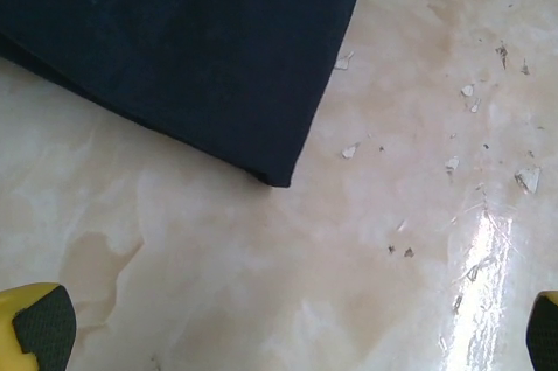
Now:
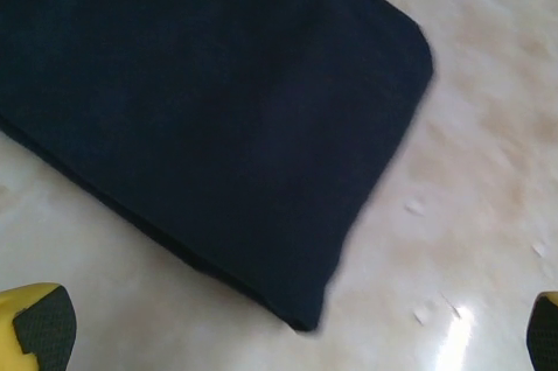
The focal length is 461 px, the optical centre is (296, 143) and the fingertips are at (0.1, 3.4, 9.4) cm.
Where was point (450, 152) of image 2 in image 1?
[375, 13]
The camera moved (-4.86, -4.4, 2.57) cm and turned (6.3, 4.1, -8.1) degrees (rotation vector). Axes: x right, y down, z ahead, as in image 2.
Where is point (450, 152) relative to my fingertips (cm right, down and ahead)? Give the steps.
In image 1: (375, 13)
Lens distortion: small
With the camera's turn undone = (375, 13) rotated by (-6.3, -4.1, 8.1) degrees = (353, 77)
Parallax in x = 353 - 450 = -97 px
Pixels from centre = 353 - 296 = 57 px
Depth = (focal length · move right - pixels from centre · move ahead) / parallax = (461 · (-4.86) - 57 · 2.57) / (-97) = (-2240.46 - 146.49) / (-97) = -2386.95 / (-97) = 24.6 cm
Right of the camera = (x - centre x) · depth / focal length = (450 - 296) · 24.6 / 461 = 8.2 cm
Down from the camera = (y - centre y) · depth / focal length = (152 - 143) · 24.6 / 461 = 0.5 cm
From the fingertips = (right, down, depth) - fingertips = (8.2, 0.5, 24.6) - (0.1, 3.4, 9.4) = (8.1, -2.9, 15.2) cm
Would closing now pinch that exact spot? no
